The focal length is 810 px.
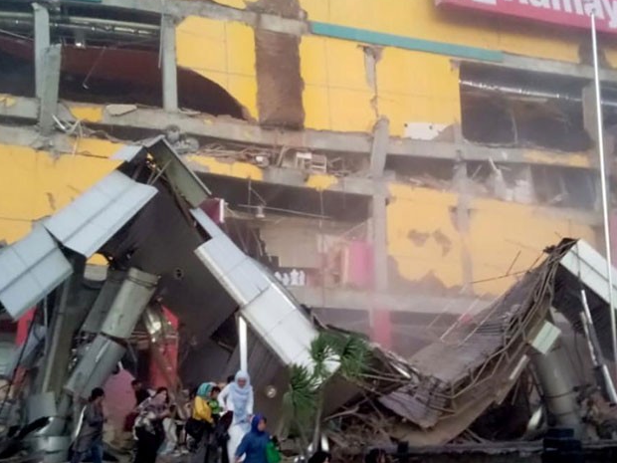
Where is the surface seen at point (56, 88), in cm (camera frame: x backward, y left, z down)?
(-2509, 761, -432)

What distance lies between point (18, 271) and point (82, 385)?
211 cm

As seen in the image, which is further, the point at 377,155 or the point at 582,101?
the point at 582,101

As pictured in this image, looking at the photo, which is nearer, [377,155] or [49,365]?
[49,365]

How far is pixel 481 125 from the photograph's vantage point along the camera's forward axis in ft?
118

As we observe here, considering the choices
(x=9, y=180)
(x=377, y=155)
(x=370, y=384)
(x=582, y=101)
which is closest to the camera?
(x=370, y=384)

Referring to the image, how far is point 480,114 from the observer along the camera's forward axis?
118ft

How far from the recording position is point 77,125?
999 inches

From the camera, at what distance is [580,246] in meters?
15.3

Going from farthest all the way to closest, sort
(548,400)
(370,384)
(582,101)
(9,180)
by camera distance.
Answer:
(582,101) > (9,180) > (548,400) > (370,384)

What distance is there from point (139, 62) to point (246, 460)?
22409mm

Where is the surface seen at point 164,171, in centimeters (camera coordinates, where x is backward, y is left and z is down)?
(-1318, 230, -95)

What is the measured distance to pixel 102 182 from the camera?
12.5 m

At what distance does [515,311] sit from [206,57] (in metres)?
16.6

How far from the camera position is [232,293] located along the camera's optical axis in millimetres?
12968

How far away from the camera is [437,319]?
2798 centimetres

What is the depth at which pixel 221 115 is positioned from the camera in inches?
1089

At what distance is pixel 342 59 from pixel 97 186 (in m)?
18.8

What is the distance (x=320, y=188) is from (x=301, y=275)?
3056 millimetres

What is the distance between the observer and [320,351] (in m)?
11.6

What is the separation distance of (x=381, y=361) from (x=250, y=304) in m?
2.31

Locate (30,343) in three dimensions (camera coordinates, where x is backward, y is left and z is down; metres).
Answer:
(-15.32, 5.16, 2.07)

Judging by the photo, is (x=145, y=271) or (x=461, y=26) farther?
(x=461, y=26)
